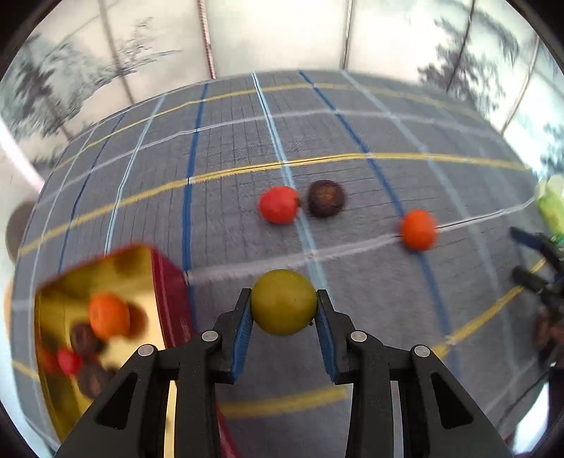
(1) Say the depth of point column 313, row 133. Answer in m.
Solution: 0.253 m.
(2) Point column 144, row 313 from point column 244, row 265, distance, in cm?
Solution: The distance is about 9.9 cm.
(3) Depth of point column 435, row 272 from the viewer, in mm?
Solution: It's 165 mm away.
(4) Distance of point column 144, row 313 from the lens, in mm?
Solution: Looks like 149 mm.
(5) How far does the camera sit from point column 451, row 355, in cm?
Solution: Its depth is about 12.6 cm.
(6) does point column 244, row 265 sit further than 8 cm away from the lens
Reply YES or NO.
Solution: YES
